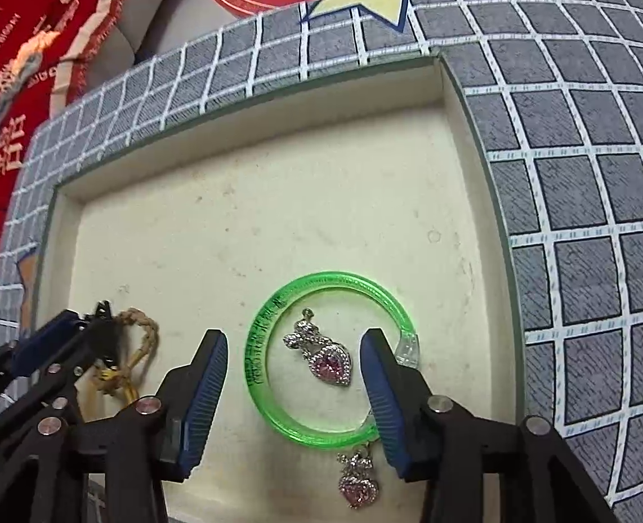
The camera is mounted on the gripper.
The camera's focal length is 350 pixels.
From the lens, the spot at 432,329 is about fourteen centimetres away.
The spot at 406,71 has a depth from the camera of fourteen centimetres.
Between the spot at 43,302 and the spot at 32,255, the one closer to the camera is the spot at 43,302.
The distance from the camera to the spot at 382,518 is twelve centimetres.
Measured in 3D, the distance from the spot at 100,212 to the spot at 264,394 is nineteen centimetres.
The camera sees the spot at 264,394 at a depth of fifteen centimetres.
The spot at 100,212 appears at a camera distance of twenty-three centimetres.
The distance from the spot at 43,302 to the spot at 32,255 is eleven centimetres.
